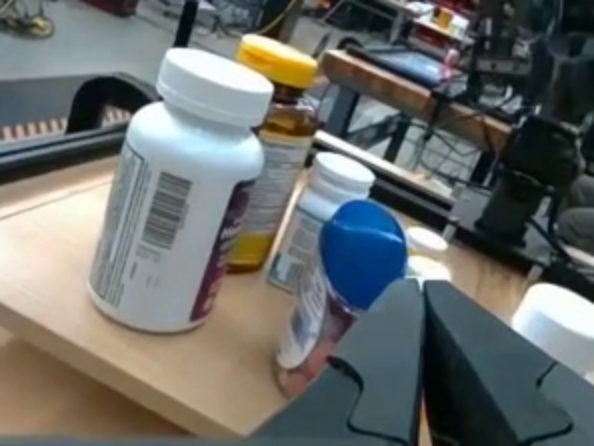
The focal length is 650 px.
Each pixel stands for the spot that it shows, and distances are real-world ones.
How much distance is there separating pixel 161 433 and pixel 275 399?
0.062 meters

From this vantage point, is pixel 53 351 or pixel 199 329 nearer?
pixel 53 351

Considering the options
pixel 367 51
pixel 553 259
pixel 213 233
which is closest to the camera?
pixel 213 233

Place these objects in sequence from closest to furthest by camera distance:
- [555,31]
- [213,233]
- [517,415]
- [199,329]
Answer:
[517,415], [213,233], [199,329], [555,31]

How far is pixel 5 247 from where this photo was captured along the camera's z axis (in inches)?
14.18

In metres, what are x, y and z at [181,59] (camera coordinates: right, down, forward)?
(-0.052, -0.075, 0.301)

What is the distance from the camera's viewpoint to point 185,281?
1.062 feet

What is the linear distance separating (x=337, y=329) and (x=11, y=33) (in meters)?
4.200

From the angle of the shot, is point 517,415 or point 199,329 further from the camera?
point 199,329

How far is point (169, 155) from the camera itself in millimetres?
296

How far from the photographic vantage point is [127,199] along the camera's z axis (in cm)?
31.0

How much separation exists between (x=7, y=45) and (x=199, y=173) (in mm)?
3857

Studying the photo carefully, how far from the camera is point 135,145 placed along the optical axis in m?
0.303

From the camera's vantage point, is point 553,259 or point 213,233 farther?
point 553,259

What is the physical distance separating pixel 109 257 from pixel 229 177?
7.2 cm

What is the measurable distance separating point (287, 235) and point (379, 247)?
128 millimetres

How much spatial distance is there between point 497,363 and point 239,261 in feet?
1.116

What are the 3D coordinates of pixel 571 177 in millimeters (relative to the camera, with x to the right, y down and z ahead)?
(300, -50, 679)

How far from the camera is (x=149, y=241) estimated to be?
0.311 meters

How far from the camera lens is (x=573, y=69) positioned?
0.535 meters

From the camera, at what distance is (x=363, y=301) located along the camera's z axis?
288mm

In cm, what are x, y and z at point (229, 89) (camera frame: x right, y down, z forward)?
(-2.9, -5.9, 29.0)

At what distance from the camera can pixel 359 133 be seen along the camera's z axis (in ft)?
7.342
